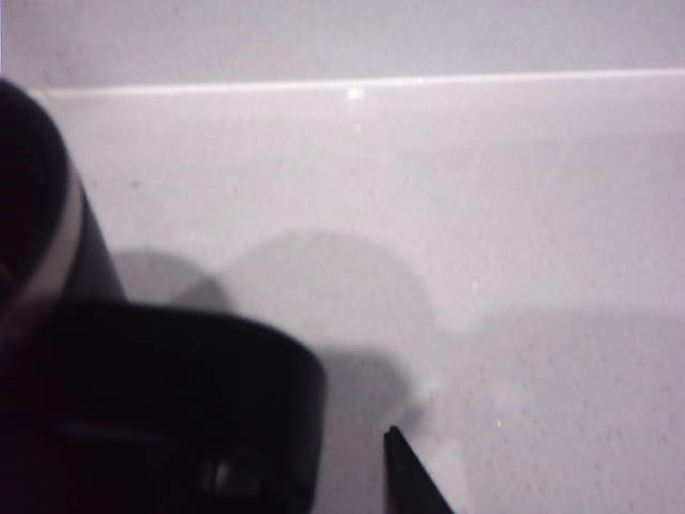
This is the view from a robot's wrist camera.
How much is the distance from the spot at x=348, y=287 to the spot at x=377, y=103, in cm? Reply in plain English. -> 14.5 centimeters or so.
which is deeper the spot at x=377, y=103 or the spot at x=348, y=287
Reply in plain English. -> The spot at x=377, y=103 is further.
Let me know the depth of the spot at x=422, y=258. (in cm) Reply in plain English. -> Approximately 21.0 centimeters.
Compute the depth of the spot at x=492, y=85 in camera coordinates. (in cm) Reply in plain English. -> Maybe 32.0 centimeters.
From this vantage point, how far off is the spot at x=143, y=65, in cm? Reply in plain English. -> It's roughly 27.1 centimeters from the lens.
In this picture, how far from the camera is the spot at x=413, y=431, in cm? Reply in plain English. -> Depth: 15.8 centimeters.
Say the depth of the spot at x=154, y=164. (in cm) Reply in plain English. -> Maybe 24.0 centimeters.
